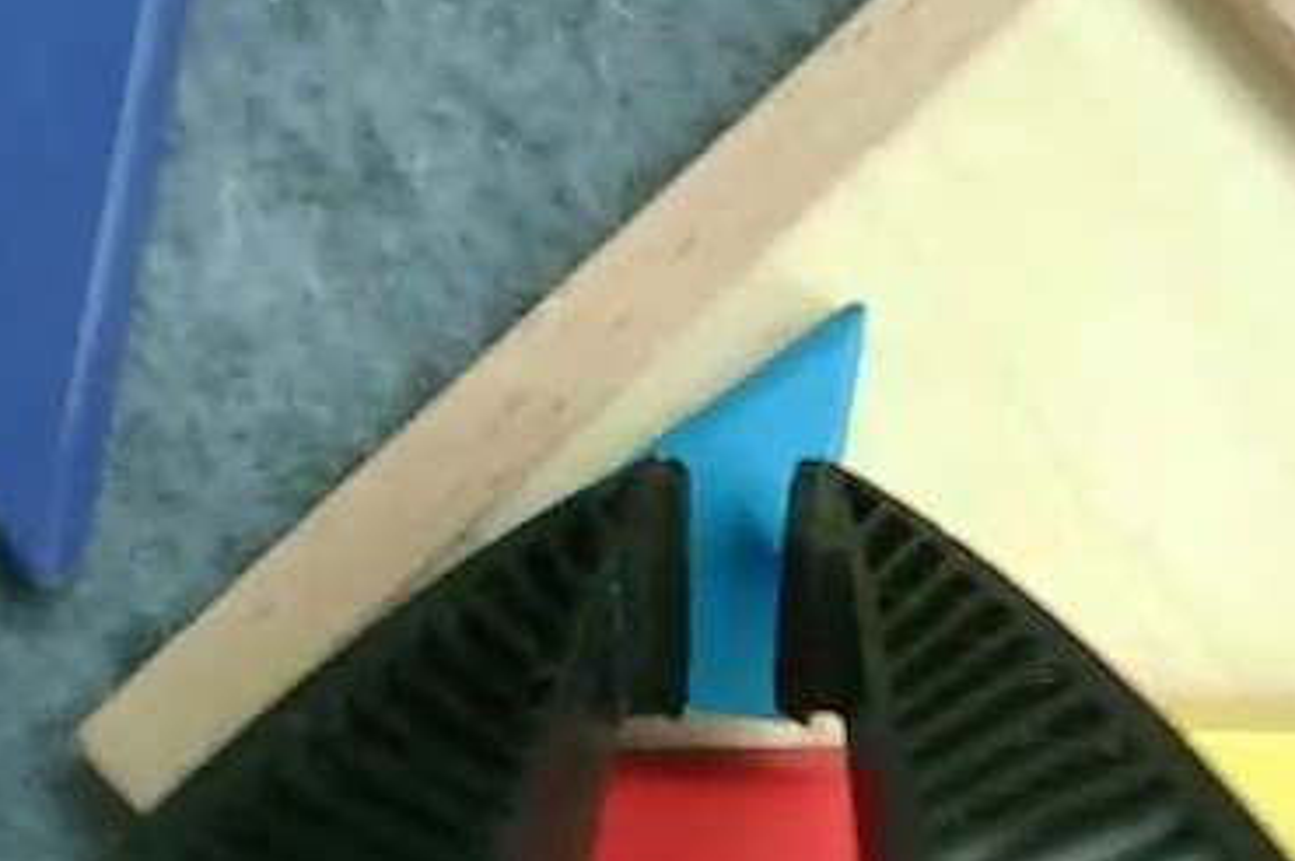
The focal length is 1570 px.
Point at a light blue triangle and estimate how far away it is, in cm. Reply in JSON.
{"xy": [803, 404], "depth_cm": 12.9}
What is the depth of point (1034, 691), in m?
0.098
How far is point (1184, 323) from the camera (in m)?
0.143
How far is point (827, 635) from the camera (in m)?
0.111
